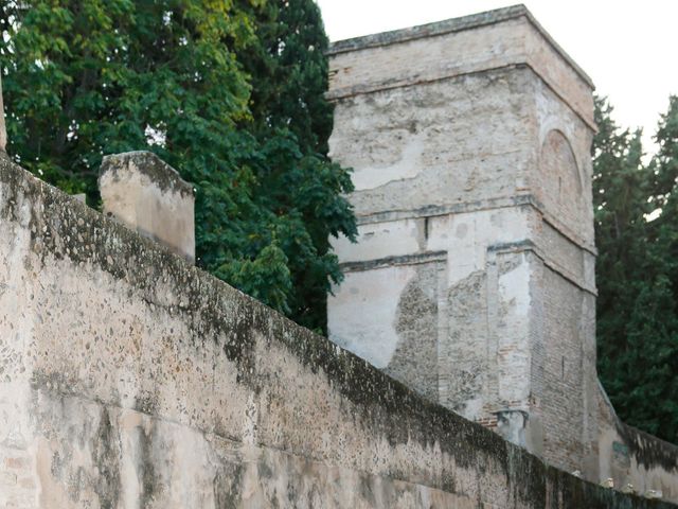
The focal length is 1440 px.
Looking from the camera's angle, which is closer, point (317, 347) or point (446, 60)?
point (317, 347)

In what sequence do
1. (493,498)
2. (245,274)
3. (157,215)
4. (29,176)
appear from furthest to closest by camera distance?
(245,274) → (493,498) → (157,215) → (29,176)

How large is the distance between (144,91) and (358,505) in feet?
36.7

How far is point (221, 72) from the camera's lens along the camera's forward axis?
17.5 m

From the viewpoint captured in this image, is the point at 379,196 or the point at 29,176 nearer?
the point at 29,176

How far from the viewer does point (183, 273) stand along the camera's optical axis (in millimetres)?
5109

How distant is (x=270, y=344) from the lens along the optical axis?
574 centimetres

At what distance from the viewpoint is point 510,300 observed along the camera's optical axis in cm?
1944

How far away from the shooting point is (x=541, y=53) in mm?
20453

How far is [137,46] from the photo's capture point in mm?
17594

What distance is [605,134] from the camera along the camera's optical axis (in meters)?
28.4

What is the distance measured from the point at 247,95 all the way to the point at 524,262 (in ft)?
14.6

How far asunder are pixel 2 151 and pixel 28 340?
21.7 inches

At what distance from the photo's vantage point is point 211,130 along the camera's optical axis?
1653 centimetres

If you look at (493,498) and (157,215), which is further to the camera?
(493,498)

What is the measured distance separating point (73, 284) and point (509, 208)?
15582mm

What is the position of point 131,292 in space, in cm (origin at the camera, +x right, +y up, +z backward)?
(-68, -12, -474)

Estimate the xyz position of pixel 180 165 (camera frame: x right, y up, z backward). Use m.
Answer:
(-1.79, 1.00, -16.28)

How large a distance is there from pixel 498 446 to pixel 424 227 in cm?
1170

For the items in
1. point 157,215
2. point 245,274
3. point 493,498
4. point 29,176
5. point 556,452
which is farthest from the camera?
point 556,452

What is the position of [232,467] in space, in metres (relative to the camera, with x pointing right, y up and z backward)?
(-0.39, -0.78, -5.33)

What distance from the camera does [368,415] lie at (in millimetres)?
6656

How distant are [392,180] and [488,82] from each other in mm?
1919
